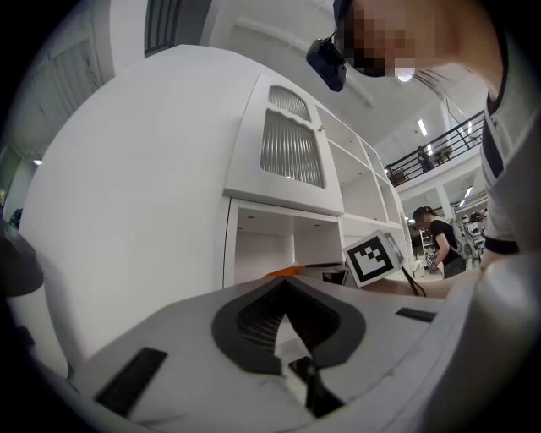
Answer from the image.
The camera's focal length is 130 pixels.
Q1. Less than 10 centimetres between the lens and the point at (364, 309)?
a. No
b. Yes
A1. b

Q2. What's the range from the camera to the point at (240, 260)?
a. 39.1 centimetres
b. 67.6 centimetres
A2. a

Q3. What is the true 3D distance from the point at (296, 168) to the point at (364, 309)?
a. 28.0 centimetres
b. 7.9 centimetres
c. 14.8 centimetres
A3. a

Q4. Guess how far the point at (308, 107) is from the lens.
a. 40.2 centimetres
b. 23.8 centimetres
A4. a

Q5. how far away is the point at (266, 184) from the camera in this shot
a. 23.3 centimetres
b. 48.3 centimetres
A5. a

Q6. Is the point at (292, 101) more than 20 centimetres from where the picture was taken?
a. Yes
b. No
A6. a

